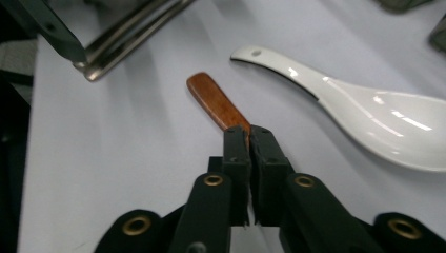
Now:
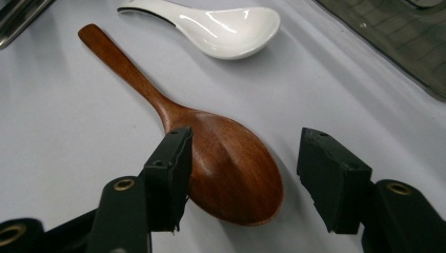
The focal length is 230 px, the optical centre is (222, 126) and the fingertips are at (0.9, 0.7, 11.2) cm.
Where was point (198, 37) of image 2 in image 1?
[356, 125]
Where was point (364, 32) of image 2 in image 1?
out of view
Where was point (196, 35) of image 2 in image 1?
[353, 121]
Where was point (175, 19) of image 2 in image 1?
[318, 91]
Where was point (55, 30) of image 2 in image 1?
[153, 68]
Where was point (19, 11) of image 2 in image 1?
[116, 39]
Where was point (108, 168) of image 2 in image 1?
out of view
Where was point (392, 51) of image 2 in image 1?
out of view
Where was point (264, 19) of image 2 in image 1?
out of view
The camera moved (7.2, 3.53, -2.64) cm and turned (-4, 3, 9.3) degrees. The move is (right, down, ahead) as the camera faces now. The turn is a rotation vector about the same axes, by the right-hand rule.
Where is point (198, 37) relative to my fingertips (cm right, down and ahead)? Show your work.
Same point in image 1: (356, 125)
Lens distortion: small
Corrected for the turn = (356, 125) rotated by (4, -3, -9.3) degrees = (338, 89)
Disparity in x = 338 - 198 = 140 px
Pixels from centre = 338 - 222 = 116 px
Depth = (focal length × move right - pixels from centre × move ahead) / disparity = (230 × 7.2 - 116 × (-2.64)) / 140 = (1656 - (-306.24)) / 140 = 1962.24 / 140 = 14.0 cm
Right of the camera = (x - centre x) × depth / focal length = (198 - 222) × 14.0 / 230 = -1.5 cm
Down from the camera = (y - centre y) × depth / focal length = (37 - 126) × 14.0 / 230 = -5.4 cm
From the fingertips = (right, down, depth) - fingertips = (-1.5, -5.4, 14.0) - (0.9, 0.7, 11.2) = (-2.4, -6.1, 2.8) cm
Between the fingers? no
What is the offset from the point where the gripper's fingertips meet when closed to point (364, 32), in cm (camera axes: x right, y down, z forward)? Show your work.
Same point in image 1: out of view, so can't triangulate
Depth by eye ≈ 13.1 cm
Right of the camera = (x - centre x) × depth / focal length = (364 - 222) × 13.1 / 230 = 8.1 cm
Down from the camera = (y - centre y) × depth / focal length = (32 - 126) × 13.1 / 230 = -5.4 cm
From the fingertips = (right, down, depth) - fingertips = (8.1, -5.4, 13.1) - (0.9, 0.7, 11.2) = (7.2, -6.1, 1.9) cm
Between the fingers? no
